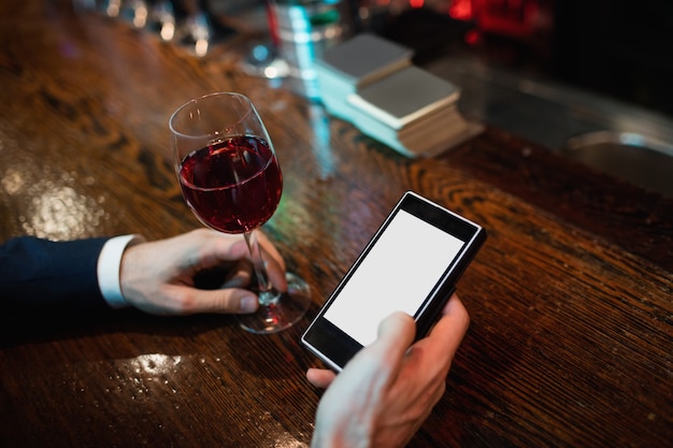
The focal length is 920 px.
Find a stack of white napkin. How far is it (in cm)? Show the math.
Location: (390, 96)
Edge pixels: (321, 57), (466, 139)
Apparent span = √((466 - 321)² + (139 - 57)²) = 167 px
Physical span ≈ 16.2 cm
Depth = focal length · physical span / apparent span = 920 · 16.2 / 167 = 89.2 cm
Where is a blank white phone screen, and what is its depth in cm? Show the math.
Location: (392, 276)
Edge pixels: (341, 329), (439, 229)
Apparent span = √((439 - 341)² + (329 - 229)²) = 140 px
Physical span ≈ 9.8 cm
Depth = focal length · physical span / apparent span = 920 · 9.8 / 140 = 64.4 cm
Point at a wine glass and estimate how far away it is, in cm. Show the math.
Location: (235, 189)
Edge pixels: (201, 97), (283, 329)
Apparent span = √((283 - 201)² + (329 - 97)²) = 246 px
Physical span ≈ 17.7 cm
Depth = focal length · physical span / apparent span = 920 · 17.7 / 246 = 66.2 cm
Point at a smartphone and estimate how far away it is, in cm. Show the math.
Location: (396, 277)
Edge pixels: (316, 355), (462, 217)
Apparent span = √((462 - 316)² + (355 - 217)²) = 201 px
Physical span ≈ 14.1 cm
Depth = focal length · physical span / apparent span = 920 · 14.1 / 201 = 64.5 cm
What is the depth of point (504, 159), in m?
0.86
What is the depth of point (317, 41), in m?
1.02
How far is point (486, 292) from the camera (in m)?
0.72
